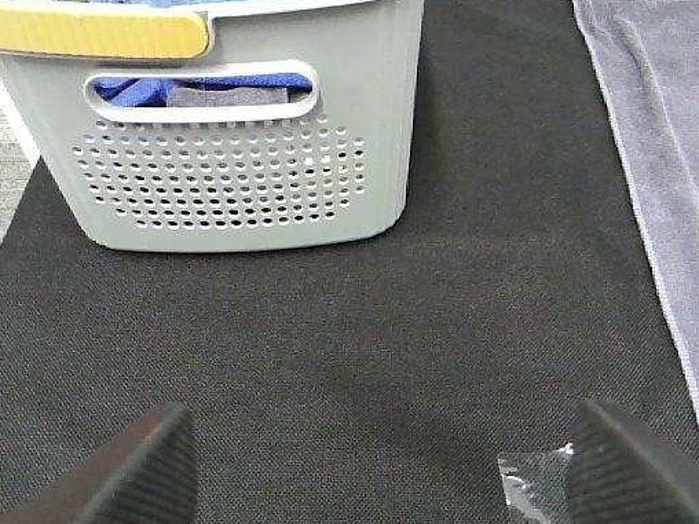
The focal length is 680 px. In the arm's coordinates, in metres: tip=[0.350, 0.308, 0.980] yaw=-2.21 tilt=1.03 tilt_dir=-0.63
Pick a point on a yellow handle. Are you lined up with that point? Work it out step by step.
Yellow handle: at (80, 28)
Where the gripper would land, going straight down: below the image
Error right in the image ≈ -0.138 m
Error up in the image ≈ 0.234 m
Image right, in the arm's axes = (cos(yaw), sin(yaw)) = (cos(-2.21), sin(-2.21)) = (-0.597, -0.803)
Image up, in the arm's axes = (-sin(yaw), cos(yaw)) = (0.803, -0.597)
Move = error right * image right + error up * image up = -0.138 * (-0.597, -0.803) + 0.234 * (0.803, -0.597) = (0.270, -0.029) m
Goal = tip + move = (0.350, 0.308) + (0.270, -0.029) = (0.620, 0.279) m
Distance to move = sqrt(0.270^2 + (-0.029)^2) = 0.272 m
Lined up (within 0.02 m)? 0.272 >= 0.02, so no
